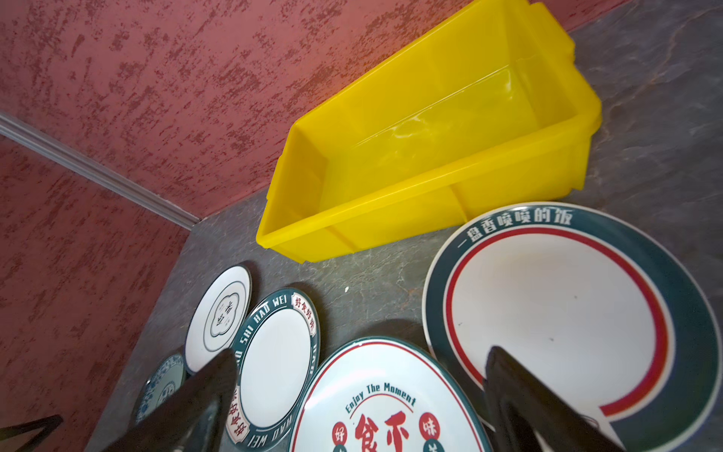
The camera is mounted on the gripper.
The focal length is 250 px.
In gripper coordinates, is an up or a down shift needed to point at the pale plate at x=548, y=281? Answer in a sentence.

Move down.

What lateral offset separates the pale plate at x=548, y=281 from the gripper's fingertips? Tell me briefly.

16.1 cm to the right, roughly.

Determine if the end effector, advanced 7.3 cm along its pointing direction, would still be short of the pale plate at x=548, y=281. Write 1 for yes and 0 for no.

1

